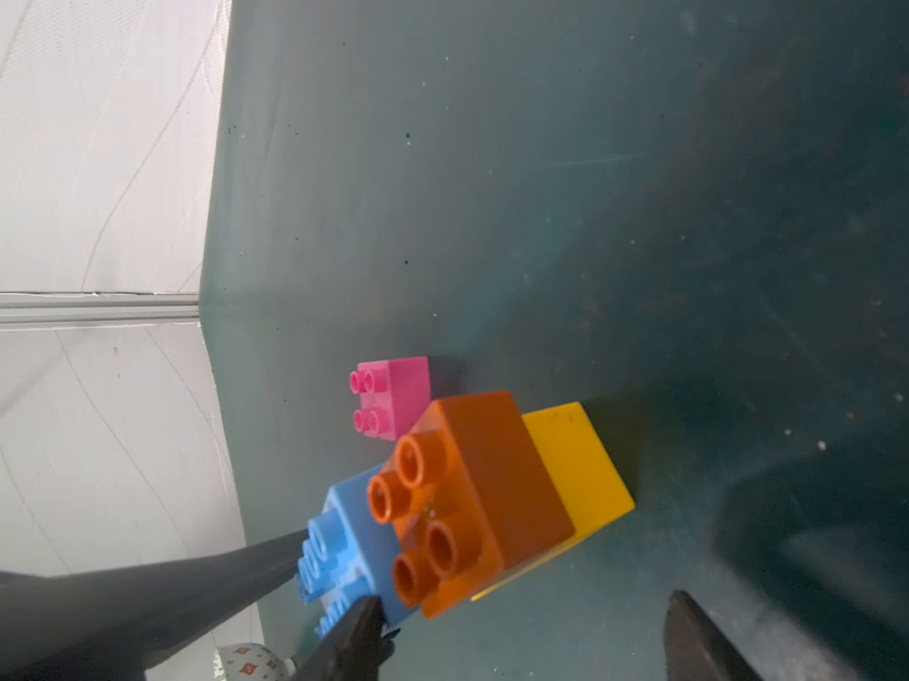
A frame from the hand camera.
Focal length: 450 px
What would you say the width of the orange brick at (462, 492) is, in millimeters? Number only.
33
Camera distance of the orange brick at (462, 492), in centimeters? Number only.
8.2
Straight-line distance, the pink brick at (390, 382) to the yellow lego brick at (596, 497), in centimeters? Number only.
10.5
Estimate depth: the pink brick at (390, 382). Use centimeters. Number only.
18.9
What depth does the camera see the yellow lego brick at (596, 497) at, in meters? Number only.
0.117
